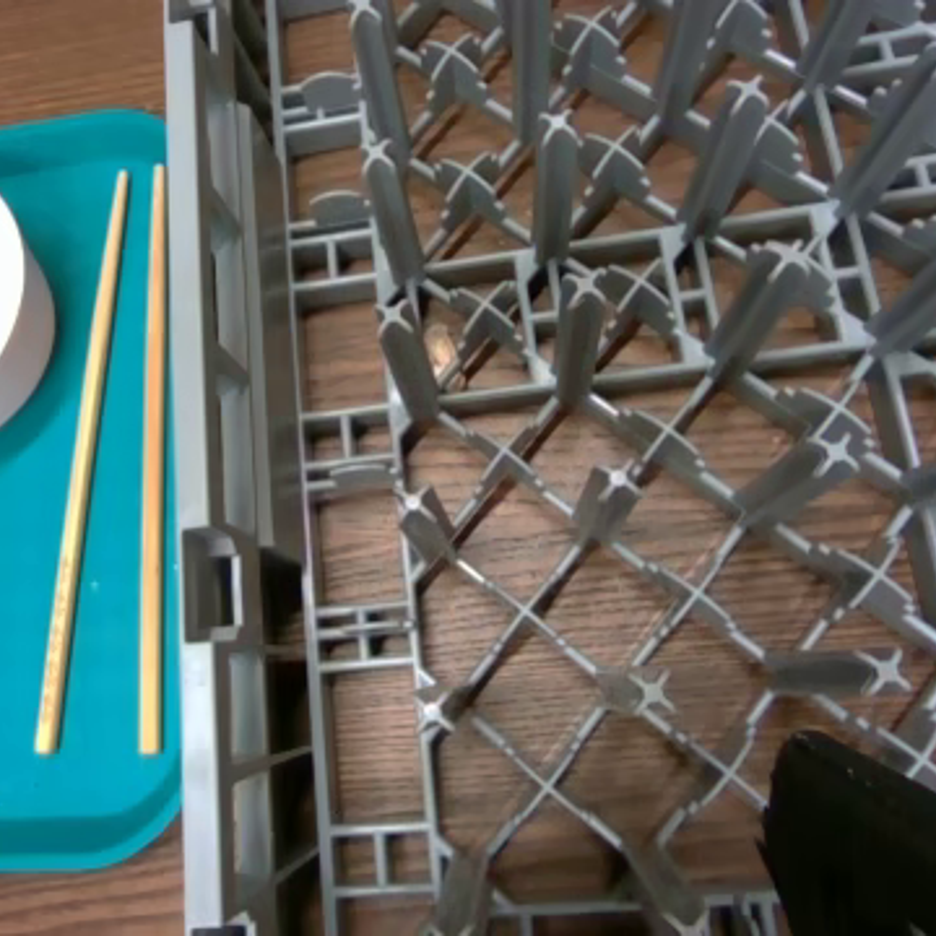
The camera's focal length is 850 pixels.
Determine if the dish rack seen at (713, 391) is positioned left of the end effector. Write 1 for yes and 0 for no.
0
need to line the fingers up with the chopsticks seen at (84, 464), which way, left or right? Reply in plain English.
The chopsticks seen at (84, 464)? left.
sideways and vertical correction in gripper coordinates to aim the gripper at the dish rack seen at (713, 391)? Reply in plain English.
Go 0.119 m right and 0.027 m down.
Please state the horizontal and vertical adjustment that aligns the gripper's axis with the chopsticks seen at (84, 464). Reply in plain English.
Go 0.113 m left and 0.068 m down.
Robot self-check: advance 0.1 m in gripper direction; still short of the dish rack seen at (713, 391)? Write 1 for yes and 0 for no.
1
